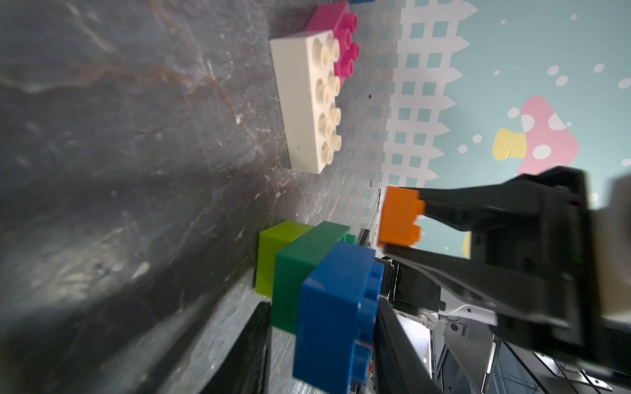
1. Sorting objects by depth in ascending order, with depth measured from the camera, which comes first, the blue brick at (340, 289) or the orange brick at (404, 207)?
The blue brick
2. If you cropped inward from the right edge of this photo, which would be cut off first, the lime brick at (277, 237) or the orange brick at (404, 207)?
The orange brick
3. If the two objects switched spots, which would shift right in the camera's view, the orange brick at (404, 207) or the lime brick at (277, 237)?
The lime brick
4. If both were identical tools, which would look larger to this wrist camera, the orange brick at (404, 207) or the blue brick at (340, 289)?
The blue brick
5. Treating the picture as a map oriented with north at the top, which is further south: the blue brick at (340, 289) or the orange brick at (404, 207)?
The blue brick
